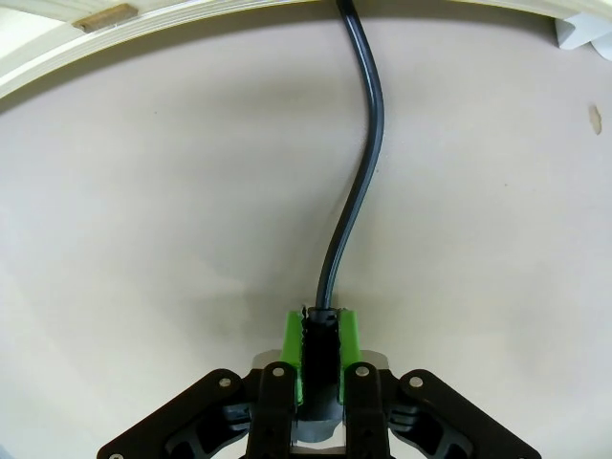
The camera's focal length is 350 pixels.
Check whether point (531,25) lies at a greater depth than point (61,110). nope
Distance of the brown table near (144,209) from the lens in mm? 157
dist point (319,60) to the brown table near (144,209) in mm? 108
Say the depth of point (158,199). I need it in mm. 155
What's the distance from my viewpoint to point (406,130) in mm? 140
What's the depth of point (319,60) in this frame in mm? 133
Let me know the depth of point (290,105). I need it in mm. 139
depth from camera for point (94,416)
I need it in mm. 212
